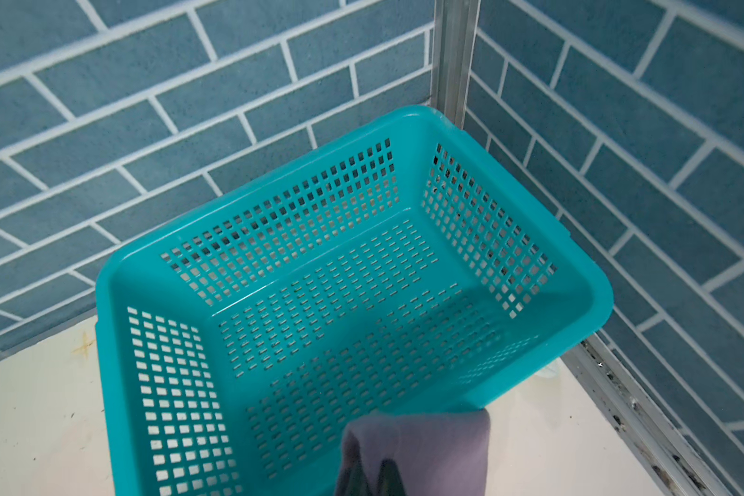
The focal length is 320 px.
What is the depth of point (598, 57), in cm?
23.7
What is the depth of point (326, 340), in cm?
34.3
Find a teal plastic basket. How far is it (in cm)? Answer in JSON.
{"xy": [381, 281], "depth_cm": 36.8}
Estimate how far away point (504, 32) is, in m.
0.306
